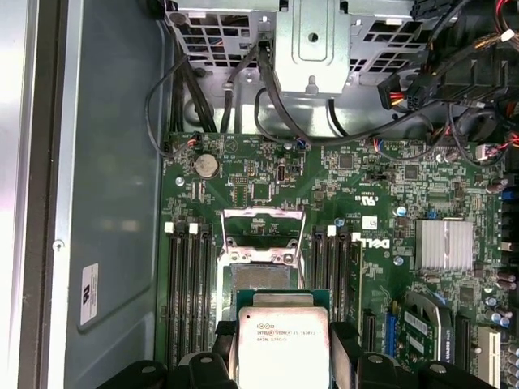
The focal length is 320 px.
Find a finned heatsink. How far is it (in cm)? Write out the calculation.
Pixel: (444, 245)
Edge pixels: (415, 245), (473, 245)
Size in the image = 473 - 415 = 58 px
Actual size ≈ 4.8 cm
Depth = focal length × actual size / size in the image = 320 × 4.8 / 58 = 26.5 cm
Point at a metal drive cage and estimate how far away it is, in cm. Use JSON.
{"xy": [313, 40], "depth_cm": 20.6}
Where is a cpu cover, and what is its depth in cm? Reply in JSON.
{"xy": [263, 232], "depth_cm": 28.3}
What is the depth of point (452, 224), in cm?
27.2
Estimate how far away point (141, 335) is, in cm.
26.5
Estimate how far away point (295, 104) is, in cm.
30.0
